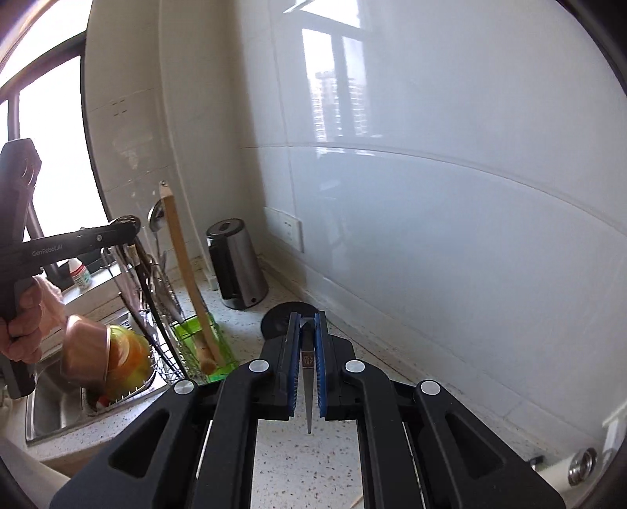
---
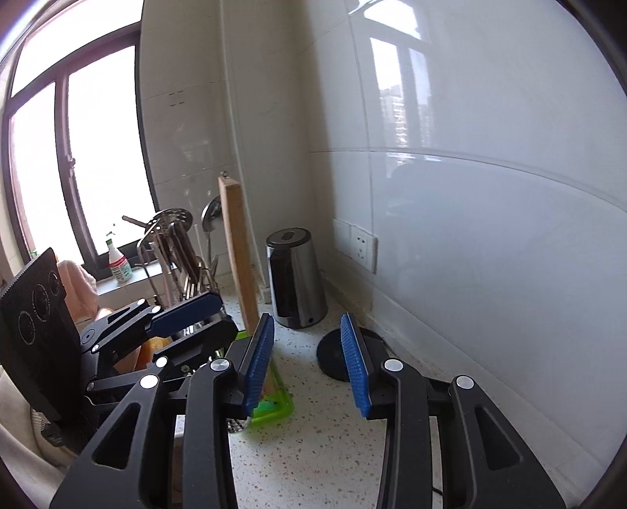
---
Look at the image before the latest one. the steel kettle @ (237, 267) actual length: 26.8cm
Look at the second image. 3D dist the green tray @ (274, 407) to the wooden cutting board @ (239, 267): 30.6cm
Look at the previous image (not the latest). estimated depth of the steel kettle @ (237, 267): 63.7cm
